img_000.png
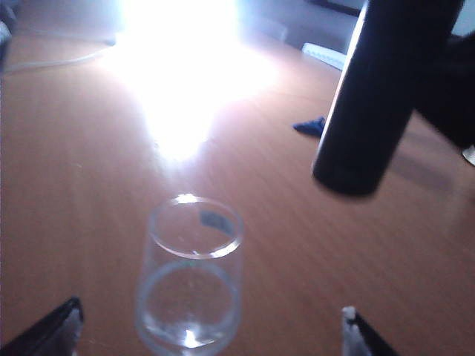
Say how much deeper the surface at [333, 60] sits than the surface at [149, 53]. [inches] Approximately 11.3 inches
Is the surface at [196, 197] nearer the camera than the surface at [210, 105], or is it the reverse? The surface at [196, 197]
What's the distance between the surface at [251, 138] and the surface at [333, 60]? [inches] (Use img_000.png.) Approximately 42.9 inches
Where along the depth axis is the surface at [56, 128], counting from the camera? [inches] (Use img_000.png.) Approximately 30.2 inches
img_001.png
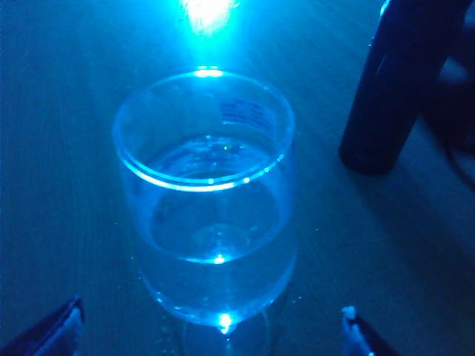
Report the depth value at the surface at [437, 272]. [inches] Approximately 9.6 inches
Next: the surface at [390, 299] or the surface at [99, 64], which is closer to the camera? The surface at [390, 299]
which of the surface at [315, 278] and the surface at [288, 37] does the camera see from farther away The surface at [288, 37]
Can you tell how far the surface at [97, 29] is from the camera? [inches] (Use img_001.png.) Approximately 18.8 inches
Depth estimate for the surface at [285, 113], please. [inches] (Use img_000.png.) Approximately 40.7 inches
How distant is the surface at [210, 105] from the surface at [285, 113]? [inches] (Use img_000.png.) Approximately 9.1 inches
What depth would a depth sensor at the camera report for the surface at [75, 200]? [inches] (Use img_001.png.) Approximately 11.5 inches
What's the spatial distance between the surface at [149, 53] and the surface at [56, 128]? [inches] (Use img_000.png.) Approximately 30.7 inches
